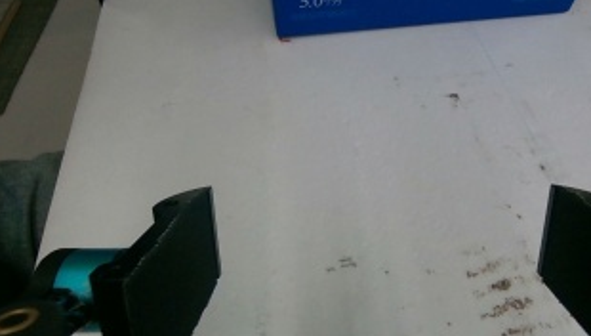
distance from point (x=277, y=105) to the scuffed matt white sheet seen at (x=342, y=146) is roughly 5.6 cm
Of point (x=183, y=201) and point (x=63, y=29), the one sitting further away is point (x=63, y=29).
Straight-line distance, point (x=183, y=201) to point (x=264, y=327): 13.1 cm.
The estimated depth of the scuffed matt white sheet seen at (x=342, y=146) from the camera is 26.4 cm.
